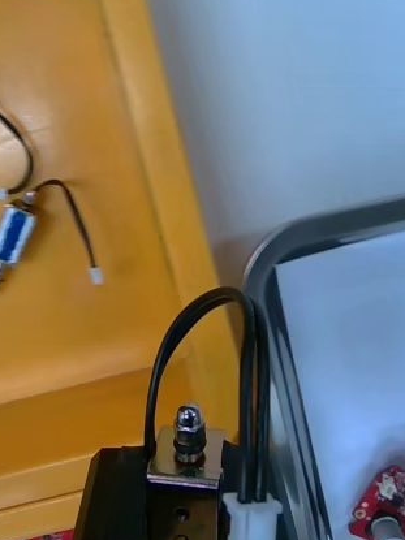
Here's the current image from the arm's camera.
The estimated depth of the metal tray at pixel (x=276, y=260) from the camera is 0.248 meters.
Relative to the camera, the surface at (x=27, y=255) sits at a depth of 0.266 meters.
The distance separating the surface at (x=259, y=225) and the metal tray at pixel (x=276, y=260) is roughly 0.030 meters.
